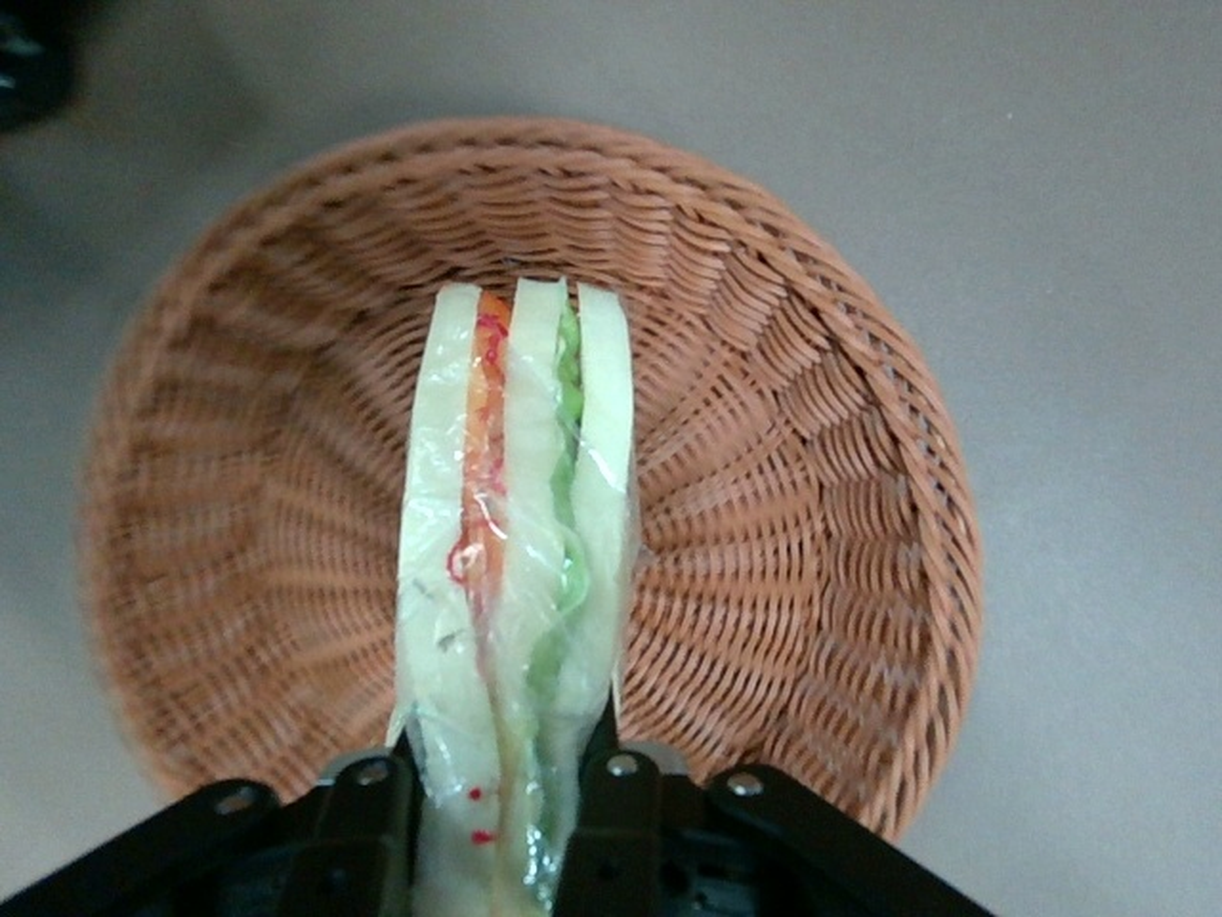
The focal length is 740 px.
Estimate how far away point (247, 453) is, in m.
0.277
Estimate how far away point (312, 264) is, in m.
0.240
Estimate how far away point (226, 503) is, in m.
0.278
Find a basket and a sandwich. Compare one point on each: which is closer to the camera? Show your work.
Basket: pixel (802, 518), depth ≈ 26.2 cm
Sandwich: pixel (512, 575), depth ≈ 13.2 cm
Comparison: 13.2 < 26.2
Answer: sandwich
